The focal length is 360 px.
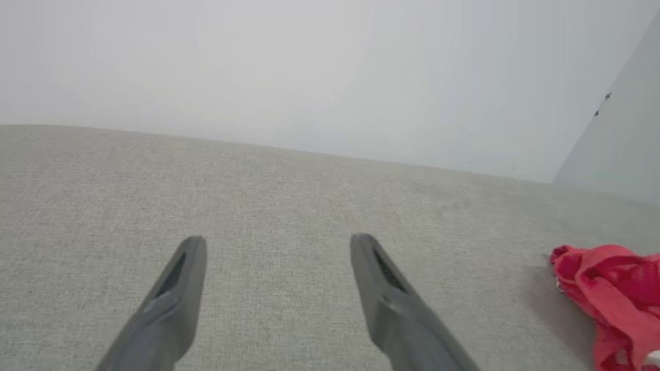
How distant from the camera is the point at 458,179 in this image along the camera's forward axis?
0.49m

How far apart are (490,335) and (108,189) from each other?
1.075 ft

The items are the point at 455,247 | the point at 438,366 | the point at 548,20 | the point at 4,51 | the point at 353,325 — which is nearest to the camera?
the point at 438,366

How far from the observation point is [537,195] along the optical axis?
0.51 m

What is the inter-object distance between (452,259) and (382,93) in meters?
0.39

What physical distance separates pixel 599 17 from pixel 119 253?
80.4 centimetres

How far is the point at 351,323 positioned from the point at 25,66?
58.6cm

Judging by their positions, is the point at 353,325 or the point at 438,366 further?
the point at 353,325

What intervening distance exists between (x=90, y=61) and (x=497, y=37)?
0.65m

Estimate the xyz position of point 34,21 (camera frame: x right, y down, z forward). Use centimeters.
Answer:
(-41.5, -23.3, 45.4)

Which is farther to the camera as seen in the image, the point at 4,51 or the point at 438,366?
the point at 4,51

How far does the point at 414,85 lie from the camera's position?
648mm

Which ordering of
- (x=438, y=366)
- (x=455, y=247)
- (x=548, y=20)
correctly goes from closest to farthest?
(x=438, y=366) → (x=455, y=247) → (x=548, y=20)

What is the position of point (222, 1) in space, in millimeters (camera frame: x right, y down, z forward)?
(-153, -265, 504)

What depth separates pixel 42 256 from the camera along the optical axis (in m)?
0.23

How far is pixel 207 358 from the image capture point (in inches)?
7.79

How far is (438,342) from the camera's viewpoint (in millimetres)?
71

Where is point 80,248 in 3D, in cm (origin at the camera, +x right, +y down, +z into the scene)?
(-18.0, 4.6, 23.8)

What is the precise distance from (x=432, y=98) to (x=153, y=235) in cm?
54.5

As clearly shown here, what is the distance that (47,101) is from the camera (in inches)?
20.04

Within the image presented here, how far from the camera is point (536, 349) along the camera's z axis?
265 mm

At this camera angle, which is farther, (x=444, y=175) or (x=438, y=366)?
(x=444, y=175)

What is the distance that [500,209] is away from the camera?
42.8 cm
